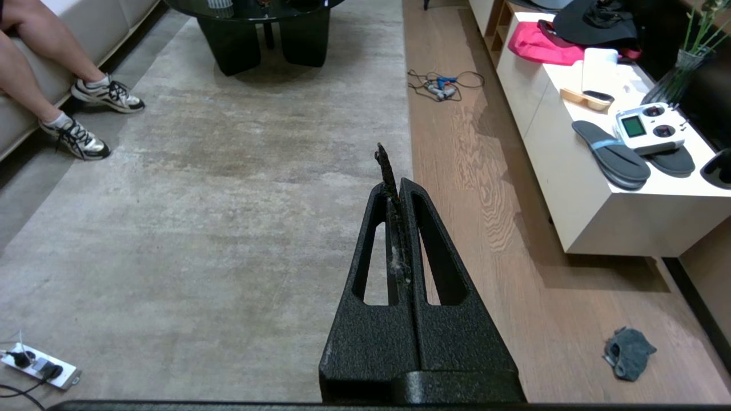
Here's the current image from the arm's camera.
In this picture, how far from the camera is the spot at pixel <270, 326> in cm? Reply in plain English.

The camera is 110.3 cm from the spot at pixel <270, 326>.

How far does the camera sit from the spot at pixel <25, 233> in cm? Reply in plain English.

About 126.5 cm from the camera.

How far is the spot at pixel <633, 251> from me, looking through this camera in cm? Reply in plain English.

Its depth is about 118.0 cm.

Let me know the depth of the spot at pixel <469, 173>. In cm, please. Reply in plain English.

156.2 cm.

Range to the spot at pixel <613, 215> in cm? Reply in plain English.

Looks like 104.5 cm.

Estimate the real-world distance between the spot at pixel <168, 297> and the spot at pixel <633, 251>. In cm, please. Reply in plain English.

I get 146.5 cm.

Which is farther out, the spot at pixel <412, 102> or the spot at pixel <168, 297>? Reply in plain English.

The spot at pixel <412, 102>, by depth.

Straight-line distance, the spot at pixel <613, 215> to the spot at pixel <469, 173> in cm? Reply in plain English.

Around 60.7 cm, point to point.

